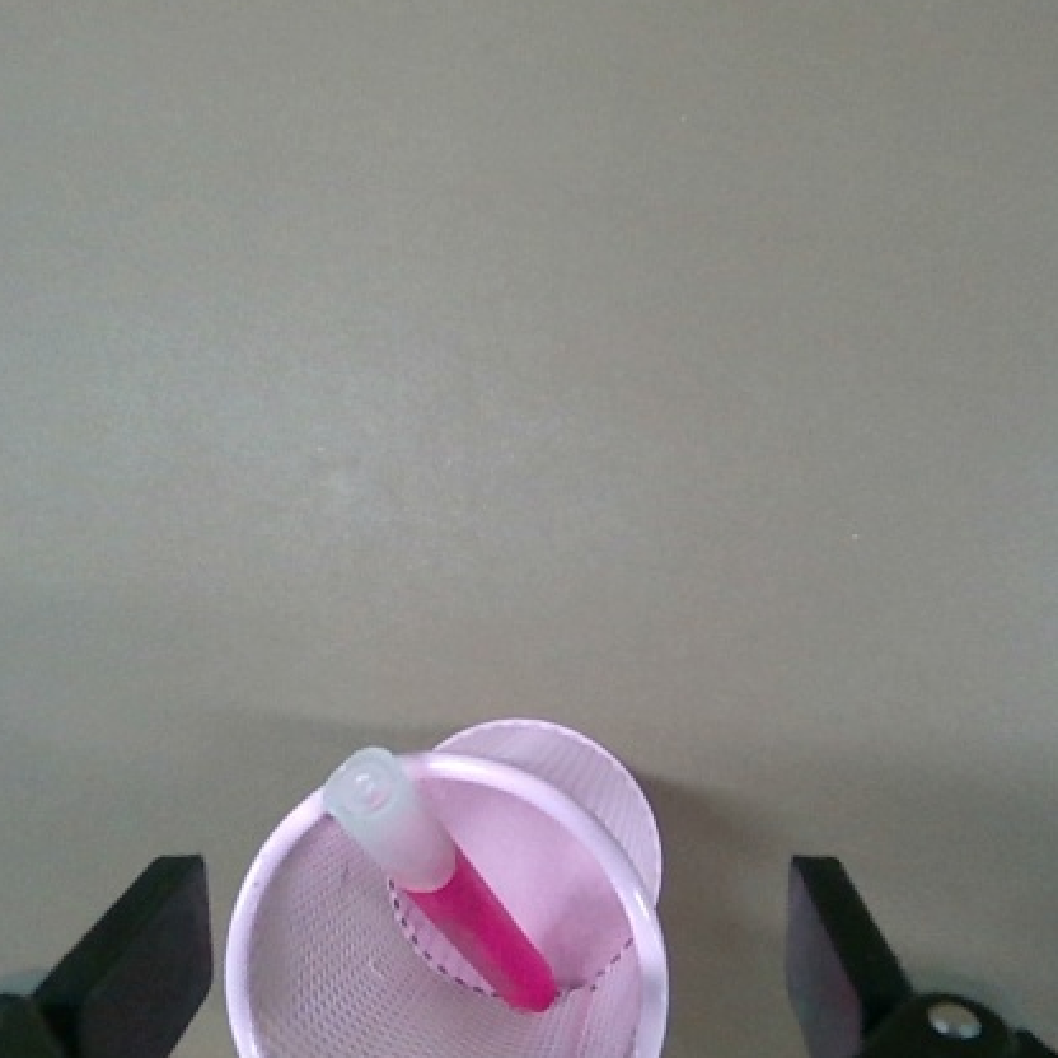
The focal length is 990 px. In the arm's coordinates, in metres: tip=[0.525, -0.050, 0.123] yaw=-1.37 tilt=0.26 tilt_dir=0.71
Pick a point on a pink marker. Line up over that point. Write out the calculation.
Pink marker: at (370, 792)
Where the gripper would land: (584, 818)
Offset right in the picture ≈ -0.028 m
Offset up in the picture ≈ 0.020 m
Picture right, in the arm's axes = (cos(yaw), sin(yaw)) = (cos(-1.37), sin(-1.37)) = (0.199, -0.980)
Picture up, in the arm's axes = (-sin(yaw), cos(yaw)) = (0.980, 0.199)
Move = offset right × picture right + offset up × picture up = -0.028 × (0.199, -0.980) + 0.020 × (0.980, 0.199) = (0.014, 0.031) m
New position = tip + move = (0.525, -0.050) + (0.014, 0.031) = (0.539, -0.019) m
Length of the move = √(0.014² + 0.031²) = 0.034 m
Lined up to begin with (within 0.02 m)? 0.034 ≥ 0.02, so no
